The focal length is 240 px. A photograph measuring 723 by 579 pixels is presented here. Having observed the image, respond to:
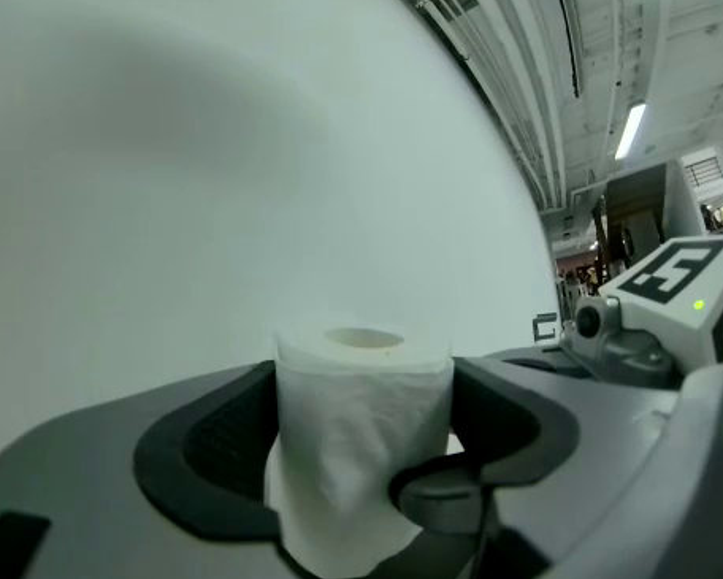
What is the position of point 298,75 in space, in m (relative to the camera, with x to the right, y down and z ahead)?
(-0.065, -0.219, 0.182)

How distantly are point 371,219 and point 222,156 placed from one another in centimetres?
15.5

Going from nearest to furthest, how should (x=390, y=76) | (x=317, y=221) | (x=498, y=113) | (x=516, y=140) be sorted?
1. (x=317, y=221)
2. (x=390, y=76)
3. (x=498, y=113)
4. (x=516, y=140)

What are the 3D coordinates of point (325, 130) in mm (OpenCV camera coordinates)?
(-36, -158, 205)

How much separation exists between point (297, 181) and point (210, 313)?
0.121 meters

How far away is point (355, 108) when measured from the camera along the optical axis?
0.806ft

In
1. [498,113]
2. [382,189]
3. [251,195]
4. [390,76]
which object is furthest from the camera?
[498,113]

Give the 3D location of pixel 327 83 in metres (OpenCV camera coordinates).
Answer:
(-0.039, -0.236, 0.212)

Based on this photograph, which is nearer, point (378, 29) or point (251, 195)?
point (251, 195)

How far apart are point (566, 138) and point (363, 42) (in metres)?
3.070

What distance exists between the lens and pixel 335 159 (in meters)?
0.213

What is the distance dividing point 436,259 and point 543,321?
827 mm

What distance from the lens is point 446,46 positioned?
2.843 ft

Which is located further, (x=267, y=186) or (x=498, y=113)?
(x=498, y=113)

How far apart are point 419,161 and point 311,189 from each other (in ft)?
0.807

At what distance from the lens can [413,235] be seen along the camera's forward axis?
0.302 meters

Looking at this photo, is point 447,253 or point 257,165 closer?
point 257,165

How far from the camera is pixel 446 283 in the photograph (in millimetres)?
357

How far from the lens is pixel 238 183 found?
14.2 centimetres

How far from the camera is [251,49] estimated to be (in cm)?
14.1

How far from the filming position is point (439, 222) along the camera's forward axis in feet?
1.212

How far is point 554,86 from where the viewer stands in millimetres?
988

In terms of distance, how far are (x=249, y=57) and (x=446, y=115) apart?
579mm
